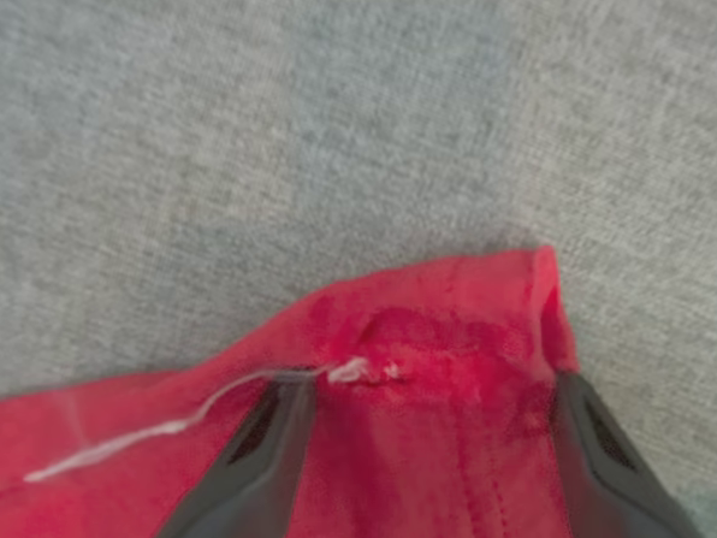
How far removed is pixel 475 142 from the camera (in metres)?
0.090

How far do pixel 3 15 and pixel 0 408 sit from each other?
64mm

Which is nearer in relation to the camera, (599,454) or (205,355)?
(599,454)

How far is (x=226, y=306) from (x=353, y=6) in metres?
0.049

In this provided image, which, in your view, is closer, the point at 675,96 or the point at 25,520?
the point at 675,96

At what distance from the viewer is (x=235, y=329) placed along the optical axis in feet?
0.324

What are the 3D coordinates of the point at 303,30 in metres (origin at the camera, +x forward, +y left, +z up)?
(0.091, 0.008, 0.035)

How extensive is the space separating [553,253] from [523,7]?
36 millimetres

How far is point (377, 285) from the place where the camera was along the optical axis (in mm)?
94

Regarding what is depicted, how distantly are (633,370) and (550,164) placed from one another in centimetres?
3.6

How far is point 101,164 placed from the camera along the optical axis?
0.097 meters

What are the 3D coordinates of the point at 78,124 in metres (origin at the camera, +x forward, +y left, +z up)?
(0.096, 0.043, 0.022)

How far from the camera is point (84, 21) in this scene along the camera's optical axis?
0.094 meters

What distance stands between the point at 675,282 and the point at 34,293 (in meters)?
0.103

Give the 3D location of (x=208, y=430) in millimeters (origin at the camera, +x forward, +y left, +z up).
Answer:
(102, 26, -28)

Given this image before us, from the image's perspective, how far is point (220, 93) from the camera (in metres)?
0.093

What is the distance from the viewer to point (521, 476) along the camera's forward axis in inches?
3.92

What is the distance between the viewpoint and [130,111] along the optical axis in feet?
0.312

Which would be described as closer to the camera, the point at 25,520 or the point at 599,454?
the point at 599,454

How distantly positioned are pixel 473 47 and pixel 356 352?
5.0 cm

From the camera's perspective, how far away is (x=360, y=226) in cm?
9.3
